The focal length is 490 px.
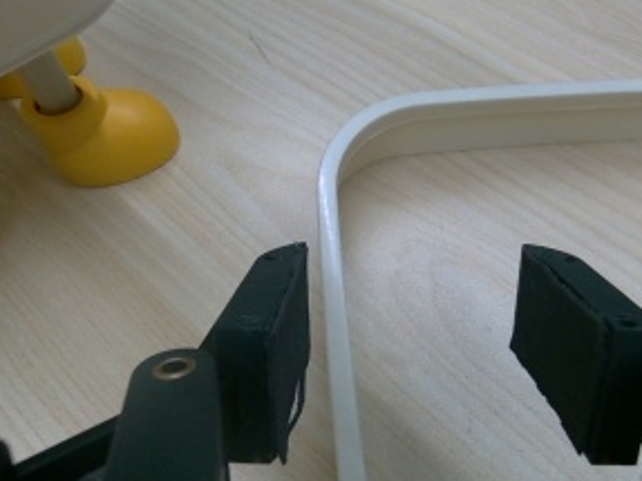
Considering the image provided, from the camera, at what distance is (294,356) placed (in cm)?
8.2

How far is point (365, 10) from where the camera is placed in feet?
0.78

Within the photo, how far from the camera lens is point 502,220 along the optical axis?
174 millimetres

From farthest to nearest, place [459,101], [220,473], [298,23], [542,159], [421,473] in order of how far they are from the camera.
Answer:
[298,23], [542,159], [459,101], [421,473], [220,473]

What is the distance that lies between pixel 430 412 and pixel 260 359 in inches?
3.54

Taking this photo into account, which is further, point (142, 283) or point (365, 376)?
point (142, 283)

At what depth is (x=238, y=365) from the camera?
0.07 meters

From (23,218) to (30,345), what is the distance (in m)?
0.05

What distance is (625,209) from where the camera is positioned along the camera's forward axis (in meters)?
0.17

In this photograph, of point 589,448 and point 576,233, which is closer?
point 589,448

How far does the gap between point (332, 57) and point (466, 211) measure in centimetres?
9.8

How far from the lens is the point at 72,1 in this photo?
0.12 metres

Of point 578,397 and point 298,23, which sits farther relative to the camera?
point 298,23

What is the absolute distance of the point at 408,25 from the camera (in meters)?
0.23

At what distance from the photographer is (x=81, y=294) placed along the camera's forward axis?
0.550 ft

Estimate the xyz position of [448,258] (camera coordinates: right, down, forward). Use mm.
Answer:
(45, 6, 168)

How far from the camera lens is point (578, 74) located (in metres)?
0.21

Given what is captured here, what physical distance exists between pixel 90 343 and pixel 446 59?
18.3 cm

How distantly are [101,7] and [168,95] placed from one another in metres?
0.09

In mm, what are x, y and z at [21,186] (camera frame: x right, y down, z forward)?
(-110, -20, 191)

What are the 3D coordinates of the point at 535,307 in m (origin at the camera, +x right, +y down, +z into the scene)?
(0.042, 0.013, 0.090)

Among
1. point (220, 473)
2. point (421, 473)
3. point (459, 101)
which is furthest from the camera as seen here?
point (459, 101)

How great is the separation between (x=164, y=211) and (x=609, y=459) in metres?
0.16
